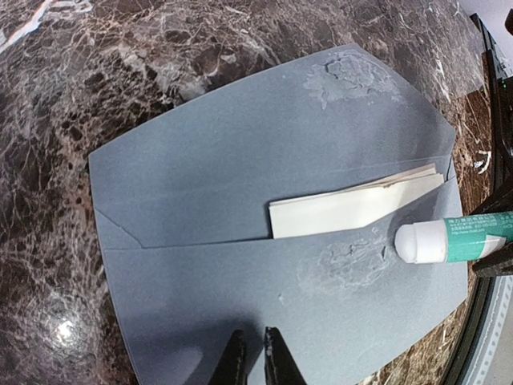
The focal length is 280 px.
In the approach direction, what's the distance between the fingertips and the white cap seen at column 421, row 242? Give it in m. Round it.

0.03 meters

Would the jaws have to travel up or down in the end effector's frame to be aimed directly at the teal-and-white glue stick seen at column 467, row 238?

Up

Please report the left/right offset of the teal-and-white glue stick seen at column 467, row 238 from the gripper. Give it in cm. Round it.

Right 10 centimeters

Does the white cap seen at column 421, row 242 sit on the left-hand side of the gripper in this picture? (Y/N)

N

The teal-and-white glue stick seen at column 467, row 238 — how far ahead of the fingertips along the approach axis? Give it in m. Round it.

0.02 meters

